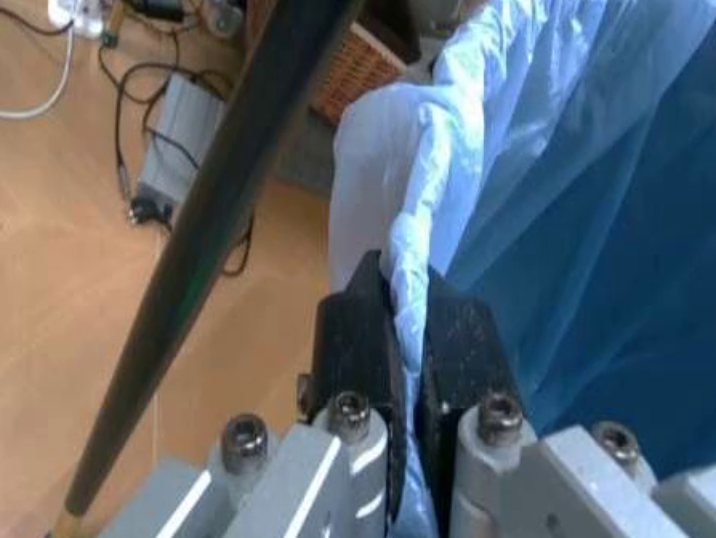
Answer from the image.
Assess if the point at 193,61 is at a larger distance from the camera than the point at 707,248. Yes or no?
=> yes
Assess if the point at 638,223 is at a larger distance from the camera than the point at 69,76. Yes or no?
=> no
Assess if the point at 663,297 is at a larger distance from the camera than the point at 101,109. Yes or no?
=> no
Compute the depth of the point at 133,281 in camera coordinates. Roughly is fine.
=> 34in
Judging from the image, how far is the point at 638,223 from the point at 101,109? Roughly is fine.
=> 40in
